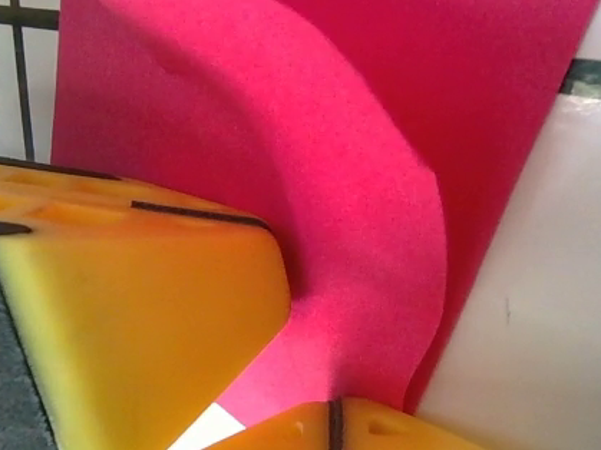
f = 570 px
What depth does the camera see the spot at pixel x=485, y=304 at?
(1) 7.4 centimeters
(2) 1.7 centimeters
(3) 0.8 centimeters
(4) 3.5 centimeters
(1)
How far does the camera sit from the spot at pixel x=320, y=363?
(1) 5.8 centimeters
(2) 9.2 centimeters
(2)
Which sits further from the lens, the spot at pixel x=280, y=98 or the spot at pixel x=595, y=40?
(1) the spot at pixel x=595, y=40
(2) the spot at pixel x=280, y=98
(2)
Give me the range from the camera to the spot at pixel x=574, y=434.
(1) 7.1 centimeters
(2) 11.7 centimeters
(1)
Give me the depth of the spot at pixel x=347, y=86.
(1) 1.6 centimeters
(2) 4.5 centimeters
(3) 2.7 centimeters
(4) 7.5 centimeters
(4)
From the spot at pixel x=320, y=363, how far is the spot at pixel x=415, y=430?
2.1 centimeters
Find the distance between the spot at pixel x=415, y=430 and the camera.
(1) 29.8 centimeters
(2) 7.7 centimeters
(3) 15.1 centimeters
(2)
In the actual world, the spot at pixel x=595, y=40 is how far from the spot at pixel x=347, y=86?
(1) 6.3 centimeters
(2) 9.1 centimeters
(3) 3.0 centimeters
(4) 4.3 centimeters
(3)
